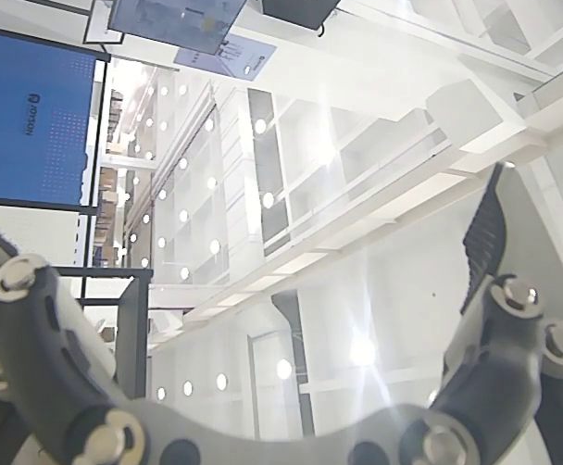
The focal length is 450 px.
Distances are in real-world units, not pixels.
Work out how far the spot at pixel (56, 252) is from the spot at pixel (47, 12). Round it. 2.0 meters
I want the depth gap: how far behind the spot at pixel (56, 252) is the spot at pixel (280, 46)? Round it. 0.8 meters
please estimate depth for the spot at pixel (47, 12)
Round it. 3.3 meters
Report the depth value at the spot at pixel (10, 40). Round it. 3.5 meters
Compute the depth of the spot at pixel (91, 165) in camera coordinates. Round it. 3.5 meters
